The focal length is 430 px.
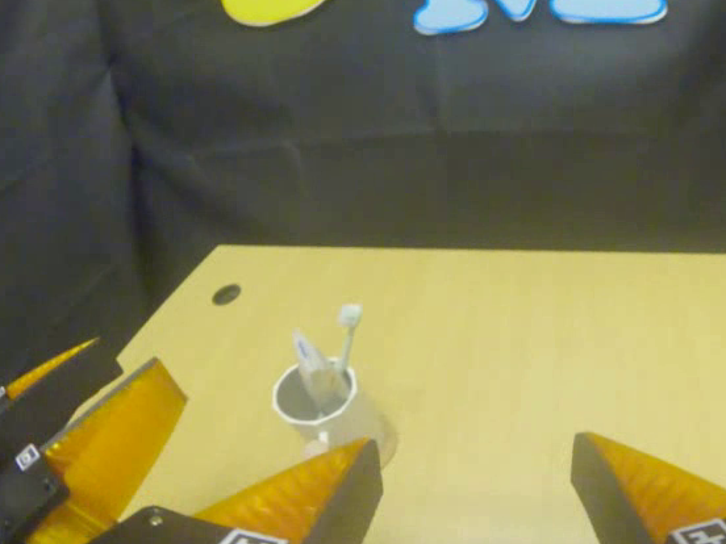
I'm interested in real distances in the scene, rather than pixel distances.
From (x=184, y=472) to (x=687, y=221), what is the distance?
2.863 ft

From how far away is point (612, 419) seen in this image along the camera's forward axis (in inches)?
14.26

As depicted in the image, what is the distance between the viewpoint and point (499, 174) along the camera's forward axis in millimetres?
643

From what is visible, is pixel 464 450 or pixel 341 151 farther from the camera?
pixel 341 151

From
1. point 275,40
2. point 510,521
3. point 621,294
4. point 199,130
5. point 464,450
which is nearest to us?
point 510,521

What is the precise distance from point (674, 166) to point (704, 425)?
0.456 metres

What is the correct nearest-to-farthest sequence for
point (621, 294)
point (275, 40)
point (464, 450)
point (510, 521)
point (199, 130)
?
point (510, 521), point (464, 450), point (621, 294), point (275, 40), point (199, 130)

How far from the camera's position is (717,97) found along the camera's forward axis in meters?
0.415

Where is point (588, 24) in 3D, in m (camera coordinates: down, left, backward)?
(-0.400, -0.286, -0.429)

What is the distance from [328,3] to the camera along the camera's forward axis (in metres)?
0.558

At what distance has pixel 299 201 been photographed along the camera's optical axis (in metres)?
0.847

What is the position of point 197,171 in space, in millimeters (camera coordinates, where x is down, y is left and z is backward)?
(-256, 399, -912)

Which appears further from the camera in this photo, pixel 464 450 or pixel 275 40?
pixel 275 40

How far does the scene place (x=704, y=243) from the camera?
0.559m

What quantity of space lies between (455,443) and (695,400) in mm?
275

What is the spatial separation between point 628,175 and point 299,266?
0.598m

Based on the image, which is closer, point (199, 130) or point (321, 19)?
point (321, 19)

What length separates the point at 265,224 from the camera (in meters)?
0.928

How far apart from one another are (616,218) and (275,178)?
652 millimetres

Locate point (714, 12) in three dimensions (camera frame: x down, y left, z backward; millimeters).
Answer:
(-431, -457, -321)

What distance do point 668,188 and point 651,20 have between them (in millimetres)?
315

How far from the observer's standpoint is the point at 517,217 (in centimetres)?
67.9

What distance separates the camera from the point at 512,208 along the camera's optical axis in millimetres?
672
